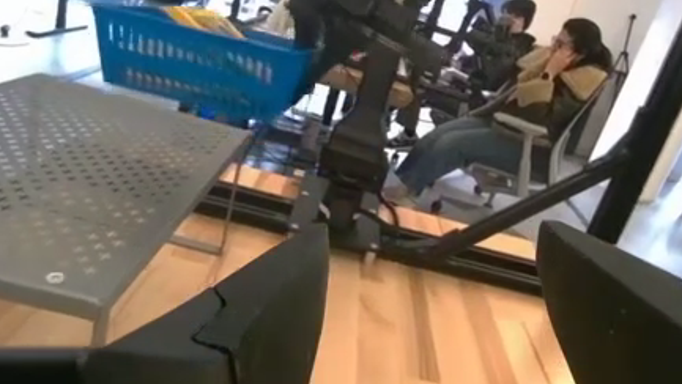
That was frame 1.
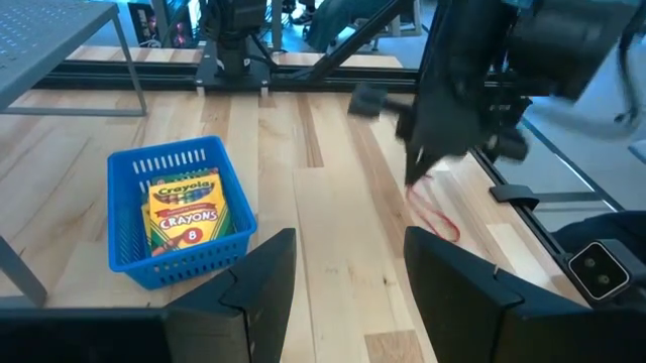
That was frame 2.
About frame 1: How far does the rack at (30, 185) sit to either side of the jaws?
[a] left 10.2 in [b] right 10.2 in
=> [a] left 10.2 in
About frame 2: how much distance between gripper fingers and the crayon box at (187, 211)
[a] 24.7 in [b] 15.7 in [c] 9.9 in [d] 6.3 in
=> [c] 9.9 in
